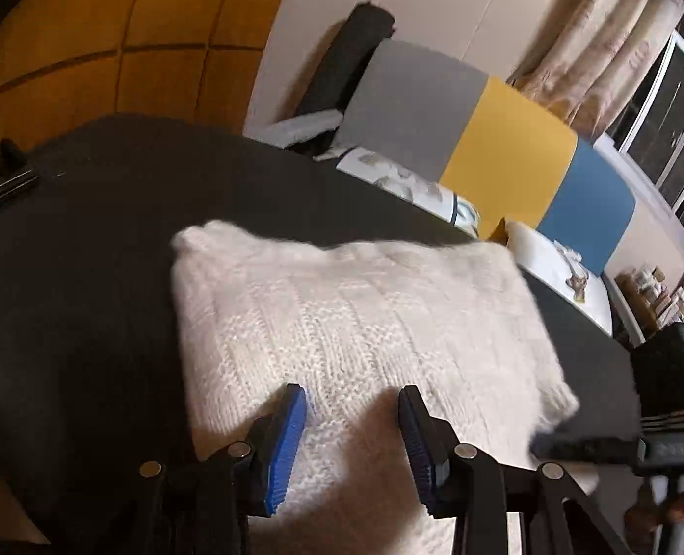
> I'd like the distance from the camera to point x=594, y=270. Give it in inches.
Its depth is about 33.5 in.
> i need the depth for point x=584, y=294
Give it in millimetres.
Point x=584, y=294 sits about 734 mm away.
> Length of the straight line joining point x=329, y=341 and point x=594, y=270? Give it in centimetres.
Roughly 121.9 cm in a straight line.
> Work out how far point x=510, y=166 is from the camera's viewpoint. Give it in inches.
Roughly 31.7 in.
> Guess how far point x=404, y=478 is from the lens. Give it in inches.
Point x=404, y=478 sits about 3.6 in away.
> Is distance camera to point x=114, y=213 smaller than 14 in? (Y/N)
Y
